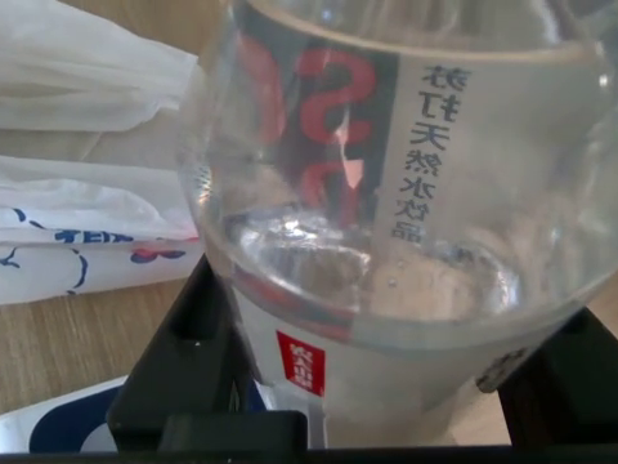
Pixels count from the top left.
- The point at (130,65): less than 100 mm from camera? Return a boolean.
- false
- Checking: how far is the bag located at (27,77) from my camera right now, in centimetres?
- 25.7 cm
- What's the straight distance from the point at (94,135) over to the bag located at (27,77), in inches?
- 1.9 in
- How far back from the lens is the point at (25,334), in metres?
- 0.202 m
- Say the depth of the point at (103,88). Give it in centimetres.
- 29.0 cm
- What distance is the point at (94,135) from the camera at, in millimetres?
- 288 mm
